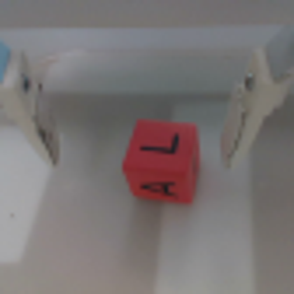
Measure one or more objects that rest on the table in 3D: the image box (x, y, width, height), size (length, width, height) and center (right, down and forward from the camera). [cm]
- red letter cube: [122, 119, 78, 84], [3.4, 3.2, 3.9], [1.1, 1.0, 20.4] cm

